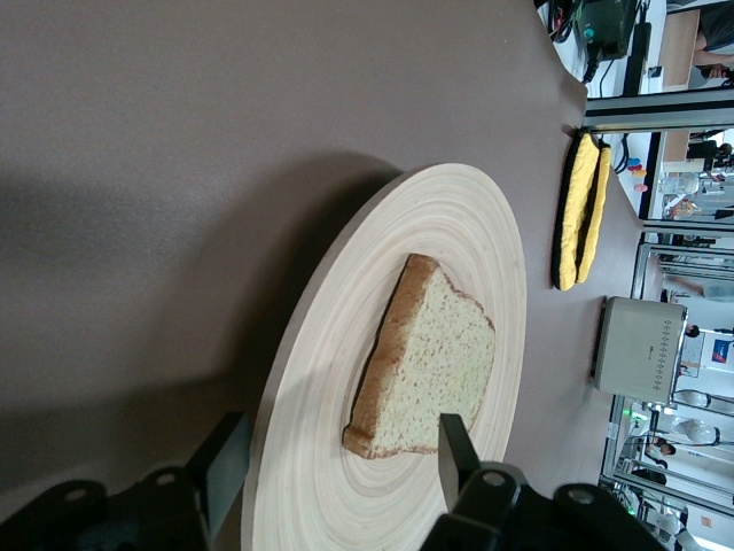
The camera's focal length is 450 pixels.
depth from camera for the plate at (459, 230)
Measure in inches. 11.6 inches
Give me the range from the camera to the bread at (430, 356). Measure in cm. 27.6 centimeters
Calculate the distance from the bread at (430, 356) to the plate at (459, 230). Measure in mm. 85 millimeters
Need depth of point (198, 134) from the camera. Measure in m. 0.171 meters
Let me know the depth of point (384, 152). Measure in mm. 272 millimeters
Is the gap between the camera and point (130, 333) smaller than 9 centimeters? No
